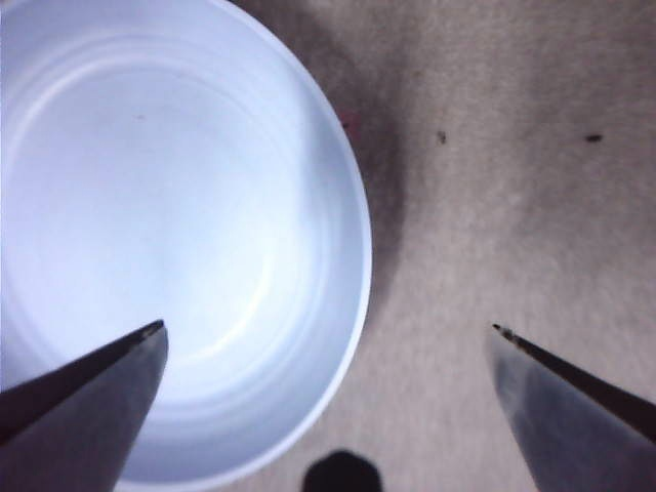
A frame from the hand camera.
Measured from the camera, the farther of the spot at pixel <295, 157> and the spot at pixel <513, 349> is the spot at pixel <295, 157>.
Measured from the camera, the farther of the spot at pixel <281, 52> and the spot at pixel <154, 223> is the spot at pixel <154, 223>.
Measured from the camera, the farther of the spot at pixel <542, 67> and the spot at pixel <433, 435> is the spot at pixel <433, 435>.
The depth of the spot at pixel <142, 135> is 203 mm.
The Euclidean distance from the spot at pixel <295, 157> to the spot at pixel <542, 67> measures 100 mm.
